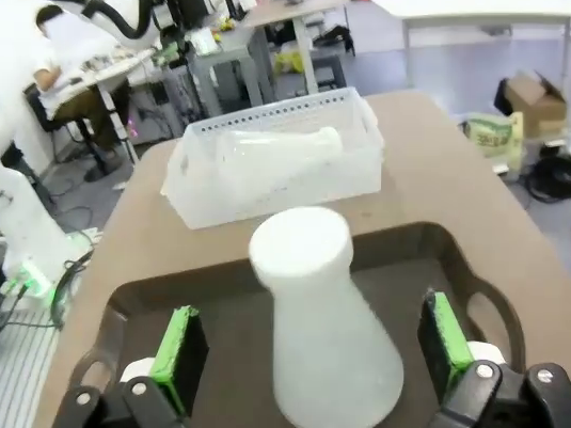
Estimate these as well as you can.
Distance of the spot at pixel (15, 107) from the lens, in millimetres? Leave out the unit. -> 2756
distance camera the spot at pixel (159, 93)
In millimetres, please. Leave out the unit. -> 2123
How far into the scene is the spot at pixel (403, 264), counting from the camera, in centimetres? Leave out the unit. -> 38.5
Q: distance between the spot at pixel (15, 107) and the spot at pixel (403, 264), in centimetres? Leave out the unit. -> 361.0
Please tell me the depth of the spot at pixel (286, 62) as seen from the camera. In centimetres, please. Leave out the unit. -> 359.1
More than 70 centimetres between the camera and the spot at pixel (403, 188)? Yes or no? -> No.
